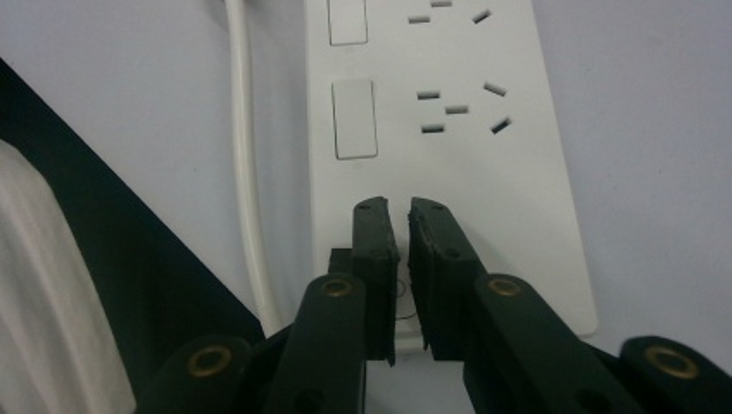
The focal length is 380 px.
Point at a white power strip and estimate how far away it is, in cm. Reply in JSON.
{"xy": [441, 130], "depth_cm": 12.9}
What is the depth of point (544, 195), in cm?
12.2
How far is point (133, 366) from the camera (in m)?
0.14
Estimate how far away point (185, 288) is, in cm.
14.2
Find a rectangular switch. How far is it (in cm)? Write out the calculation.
Location: (354, 119)
Edges: (333, 120), (373, 118)
Size in the image = √((373 − 333)² + (120 − 118)²) = 40 px
True size ≈ 1.4 cm
Distance from the camera = focal length × true size / size in the image = 380 × 1.4 / 40 = 13.3 cm
